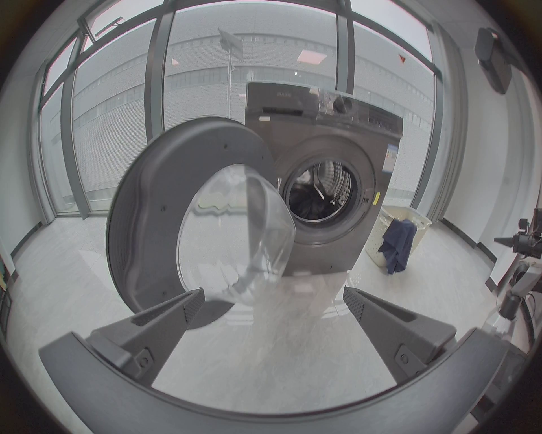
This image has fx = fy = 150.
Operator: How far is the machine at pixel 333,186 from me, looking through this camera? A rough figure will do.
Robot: 0.76 metres
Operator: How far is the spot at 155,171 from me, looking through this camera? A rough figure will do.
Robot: 0.12 metres
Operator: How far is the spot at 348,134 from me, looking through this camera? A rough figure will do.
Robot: 0.41 metres
